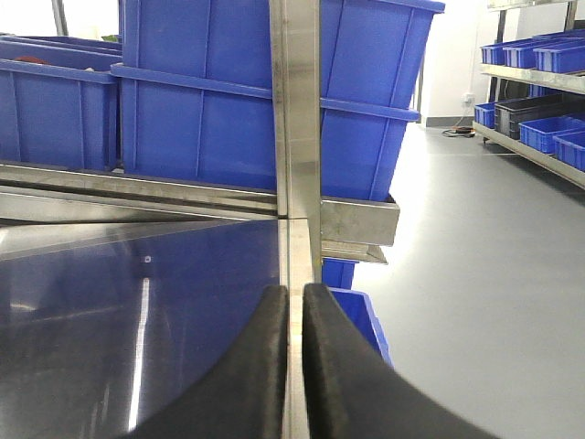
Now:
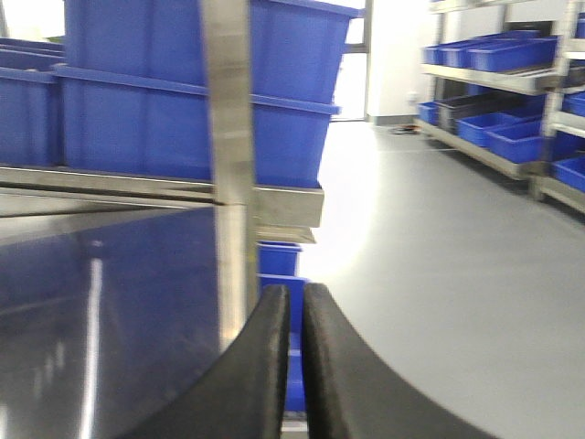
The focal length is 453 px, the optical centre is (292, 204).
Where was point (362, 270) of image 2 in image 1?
[415, 281]
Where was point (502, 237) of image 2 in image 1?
[570, 251]
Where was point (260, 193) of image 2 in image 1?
[326, 205]
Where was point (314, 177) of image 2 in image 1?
[386, 190]
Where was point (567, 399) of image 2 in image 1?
out of view
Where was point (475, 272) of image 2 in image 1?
[541, 289]
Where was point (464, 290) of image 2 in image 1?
[530, 309]
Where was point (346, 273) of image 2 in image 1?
[399, 283]
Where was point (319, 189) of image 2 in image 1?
[392, 204]
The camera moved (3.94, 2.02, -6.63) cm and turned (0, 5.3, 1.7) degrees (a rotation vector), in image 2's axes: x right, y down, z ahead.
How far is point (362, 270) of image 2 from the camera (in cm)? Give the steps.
In image 1: (415, 281)
Lens distortion: small
Without the rotation = (415, 281) rotated by (0, -5.3, -1.7) degrees = (373, 276)
Parallax in x = 373 - 362 = 11 px
Pixels from centre = 373 - 292 = 81 px
Depth = (focal length · move right - pixels from centre · move ahead) / parallax = (453 · 3.94 - 81 · (-6.63)) / 11 = (1784.82 - (-537.03)) / 11 = 2321.85 / 11 = 211.1 cm
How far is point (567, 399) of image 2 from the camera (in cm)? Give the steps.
In image 1: out of view, so can't triangulate
Estimated depth ≈ 134.9 cm
